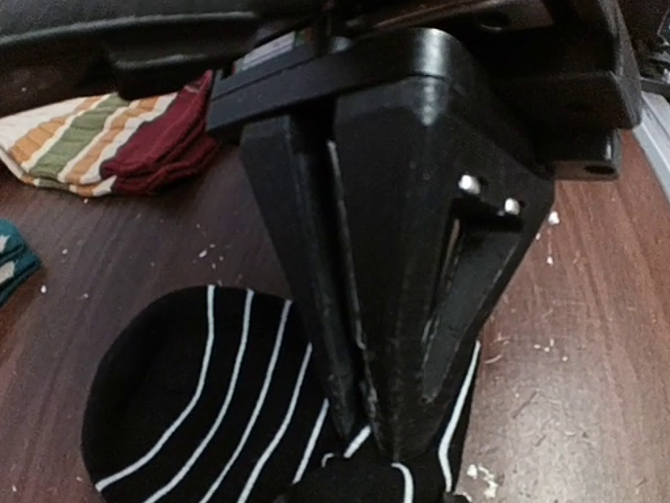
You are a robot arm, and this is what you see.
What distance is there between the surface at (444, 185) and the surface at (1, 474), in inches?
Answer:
I get 6.3 inches.
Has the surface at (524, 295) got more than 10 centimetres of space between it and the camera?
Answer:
yes
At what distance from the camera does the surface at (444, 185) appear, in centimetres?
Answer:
Close to 7.1 centimetres.
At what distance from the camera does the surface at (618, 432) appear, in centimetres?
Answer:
10.4 centimetres.
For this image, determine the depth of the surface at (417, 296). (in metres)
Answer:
I'd say 0.078 metres.
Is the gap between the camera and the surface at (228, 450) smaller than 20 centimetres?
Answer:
yes
